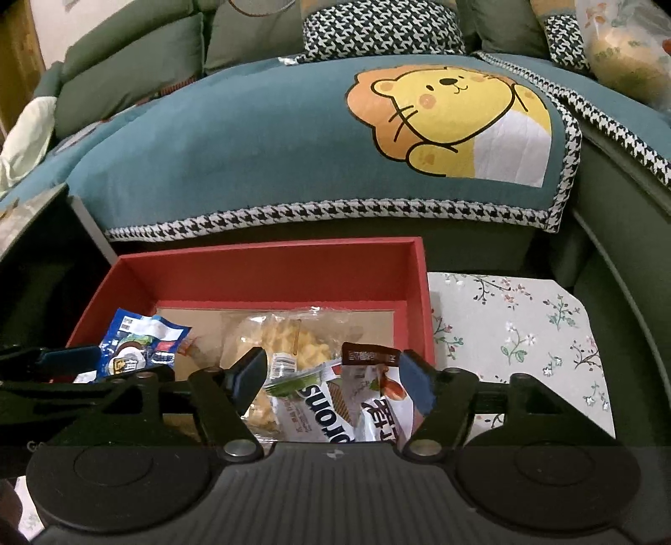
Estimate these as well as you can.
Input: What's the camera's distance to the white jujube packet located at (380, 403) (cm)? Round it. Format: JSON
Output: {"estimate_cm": 16}
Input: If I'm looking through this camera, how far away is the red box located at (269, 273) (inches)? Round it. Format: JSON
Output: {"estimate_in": 10}
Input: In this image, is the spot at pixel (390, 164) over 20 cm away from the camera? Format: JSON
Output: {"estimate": true}
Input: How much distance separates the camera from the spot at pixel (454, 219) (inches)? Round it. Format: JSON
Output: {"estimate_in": 14}
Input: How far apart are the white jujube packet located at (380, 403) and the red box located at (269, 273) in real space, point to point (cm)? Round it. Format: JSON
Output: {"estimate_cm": 14}
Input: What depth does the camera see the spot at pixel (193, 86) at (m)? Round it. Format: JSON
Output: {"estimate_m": 0.56}
